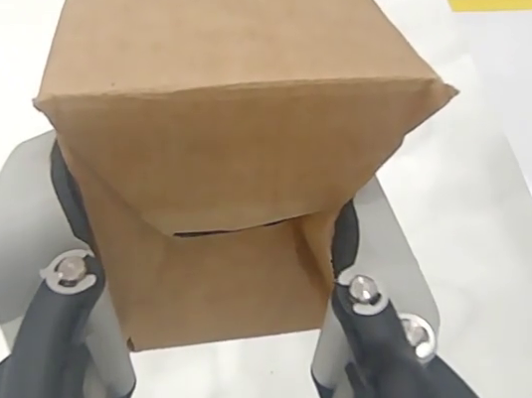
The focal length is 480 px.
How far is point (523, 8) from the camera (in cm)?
151.1
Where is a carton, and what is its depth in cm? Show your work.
Position in the image: (229, 62)
Edges: (65, 157), (404, 141)
Size in pixels = √((404 - 65)² + (157 - 141)²) = 339 px
Real size ≈ 6.7 cm
Depth = focal length × real size / size in pixels = 480 × 6.7 / 339 = 9.5 cm
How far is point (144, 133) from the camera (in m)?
0.088
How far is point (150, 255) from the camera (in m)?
0.115
